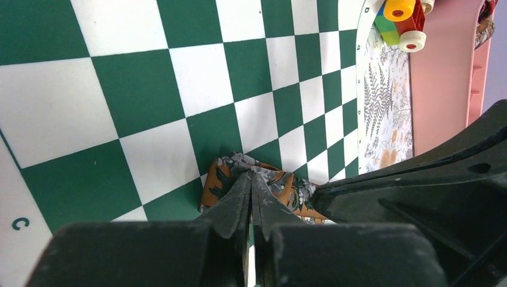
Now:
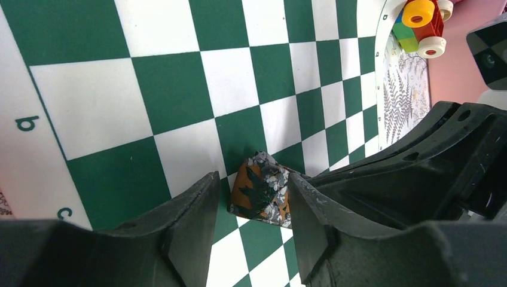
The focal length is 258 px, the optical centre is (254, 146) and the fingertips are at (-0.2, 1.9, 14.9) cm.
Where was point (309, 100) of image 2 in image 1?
[287, 96]
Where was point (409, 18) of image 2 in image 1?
[390, 11]
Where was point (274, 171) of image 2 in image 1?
[245, 170]
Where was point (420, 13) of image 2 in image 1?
[401, 7]
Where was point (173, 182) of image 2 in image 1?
[142, 186]
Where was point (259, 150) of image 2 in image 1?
[233, 150]
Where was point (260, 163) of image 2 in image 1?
[229, 163]
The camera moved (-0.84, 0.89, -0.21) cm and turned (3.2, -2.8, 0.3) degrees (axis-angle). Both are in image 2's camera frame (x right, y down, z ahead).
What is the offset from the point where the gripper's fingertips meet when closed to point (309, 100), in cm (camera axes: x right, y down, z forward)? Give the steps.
Same point in image 1: (287, 96)
Lens distortion: small
With the camera's turn undone = (287, 96) rotated by (-3.2, 2.8, -0.3) degrees = (299, 110)
Shift in x = 299 - 309 = -10 px
Pixels from centre = 299 - 254 = 45 px
Depth = (focal length * move right - pixels from centre * move ahead) / shift = (258 * (-0.84) - 45 * (-0.21)) / (-10) = (-216.72 - (-9.45)) / (-10) = -207.27 / (-10) = 20.7 cm
Right of the camera = (x - centre x) * depth / focal length = (309 - 254) * 20.7 / 258 = 4.4 cm
Down from the camera = (y - centre y) * depth / focal length = (100 - 146) * 20.7 / 258 = -3.7 cm
Offset = (right, down, depth) - fingertips = (4.4, -3.7, 20.7) - (-0.2, 1.9, 14.9) = (4.6, -5.6, 5.8) cm
Between the fingers? no
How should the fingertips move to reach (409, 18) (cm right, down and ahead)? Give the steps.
Same point in image 1: (390, 11)
Lens distortion: small
With the camera's turn undone = (390, 11) rotated by (-3.2, 2.8, -0.3) degrees = (402, 25)
Shift in x = 402 - 409 = -7 px, too small to triangulate
Estimated depth ≈ 26.2 cm
Right of the camera ≈ 15.9 cm
Down from the camera ≈ -13.2 cm
Offset = (right, down, depth) - fingertips = (15.9, -13.2, 26.2) - (-0.2, 1.9, 14.9) = (16.1, -15.1, 11.3) cm
Between the fingers? no
